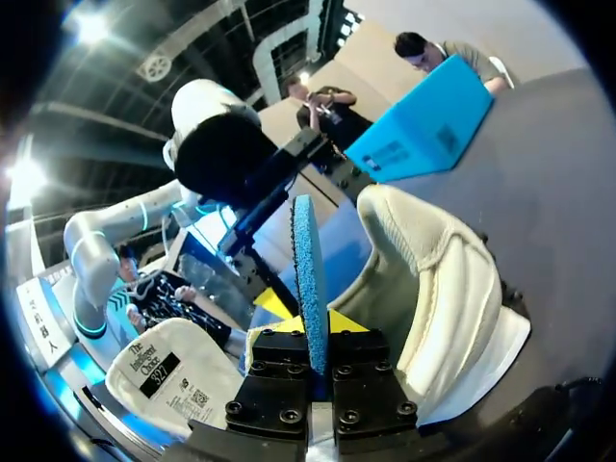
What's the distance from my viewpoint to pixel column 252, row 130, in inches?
Around 4.8 in
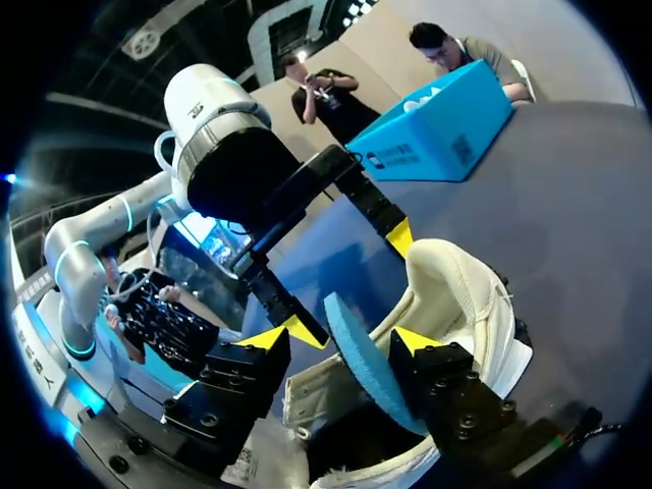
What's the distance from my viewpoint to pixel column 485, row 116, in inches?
Around 10.9 in
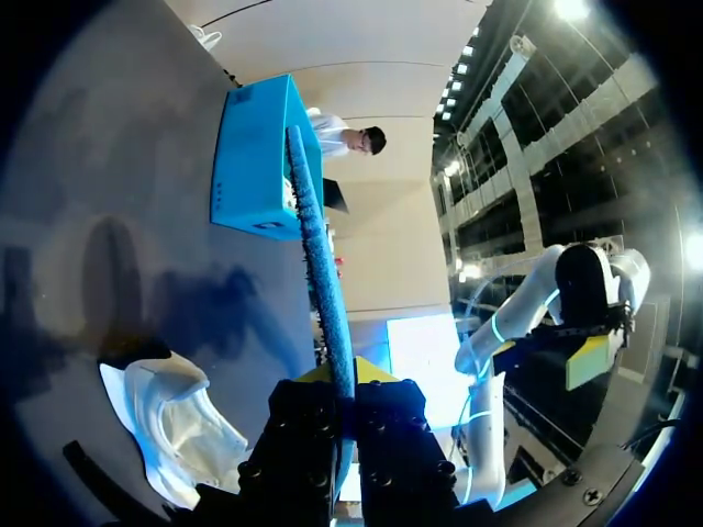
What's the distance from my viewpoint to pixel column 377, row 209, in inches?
Around 101.6 in
